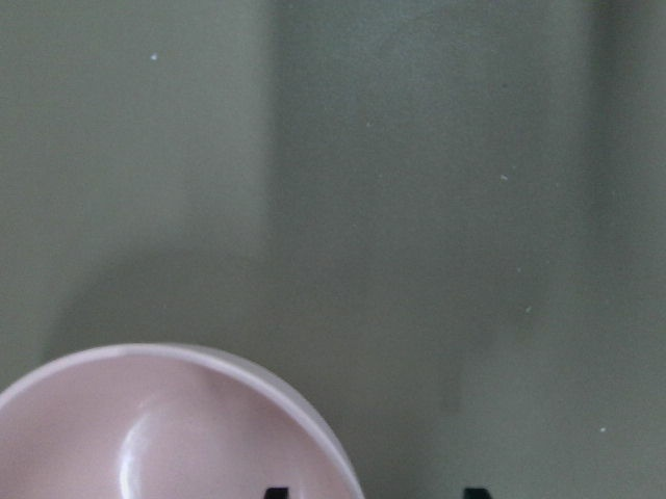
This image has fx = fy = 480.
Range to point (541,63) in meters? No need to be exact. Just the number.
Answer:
0.18
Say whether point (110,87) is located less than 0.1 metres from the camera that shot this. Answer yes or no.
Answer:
no
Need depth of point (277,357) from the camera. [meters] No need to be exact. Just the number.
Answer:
0.19
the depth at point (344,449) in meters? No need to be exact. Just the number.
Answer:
0.19
